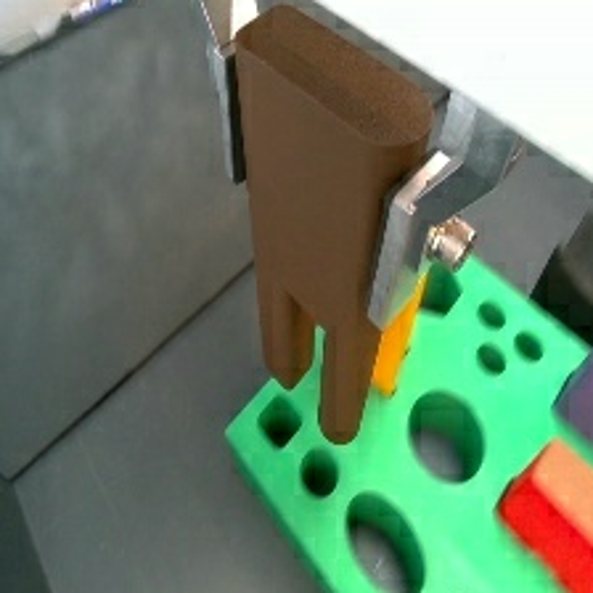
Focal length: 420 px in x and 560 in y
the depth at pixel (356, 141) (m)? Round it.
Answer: The depth is 0.11 m.
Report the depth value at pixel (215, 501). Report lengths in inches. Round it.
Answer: The camera is 13 in from pixel (215, 501).
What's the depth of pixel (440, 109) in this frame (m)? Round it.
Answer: Depth: 0.54 m.
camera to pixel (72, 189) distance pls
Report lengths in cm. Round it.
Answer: The depth is 34 cm.
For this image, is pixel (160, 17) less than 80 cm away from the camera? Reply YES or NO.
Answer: YES.
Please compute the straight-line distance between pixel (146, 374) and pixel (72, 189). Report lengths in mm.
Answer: Best guess: 135 mm.
